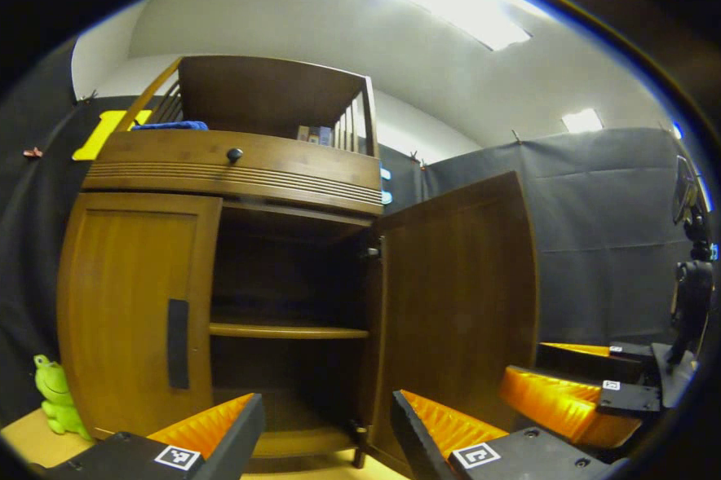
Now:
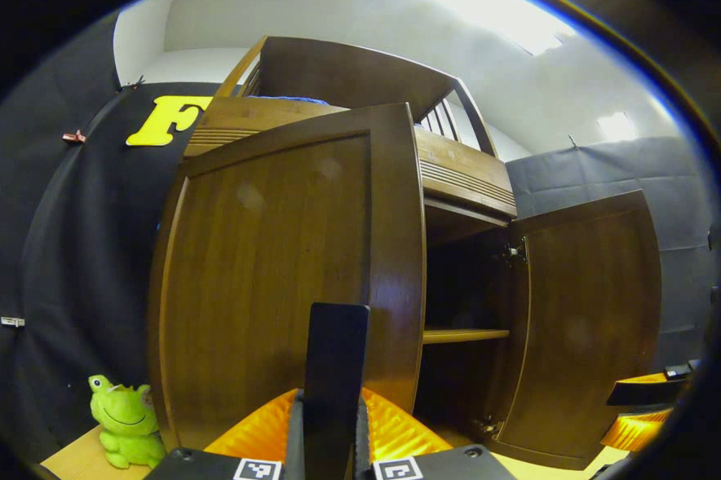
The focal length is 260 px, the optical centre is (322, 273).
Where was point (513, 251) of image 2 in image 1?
[372, 251]
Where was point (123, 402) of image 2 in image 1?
[55, 375]
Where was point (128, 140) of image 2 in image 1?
[74, 155]
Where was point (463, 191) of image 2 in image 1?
[310, 196]
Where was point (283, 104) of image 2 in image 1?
[158, 135]
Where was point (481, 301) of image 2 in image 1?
[351, 301]
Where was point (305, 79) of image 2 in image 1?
[220, 92]
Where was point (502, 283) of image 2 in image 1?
[365, 283]
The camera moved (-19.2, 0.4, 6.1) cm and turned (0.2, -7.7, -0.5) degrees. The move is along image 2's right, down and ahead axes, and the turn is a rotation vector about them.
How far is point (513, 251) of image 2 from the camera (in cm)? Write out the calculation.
Match in image 1: (372, 251)
Lens distortion: too large to triangulate
Depth ≈ 37.2 cm
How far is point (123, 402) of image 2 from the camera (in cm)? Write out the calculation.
Match in image 1: (55, 375)
Lens distortion: too large to triangulate
Depth ≈ 28.6 cm
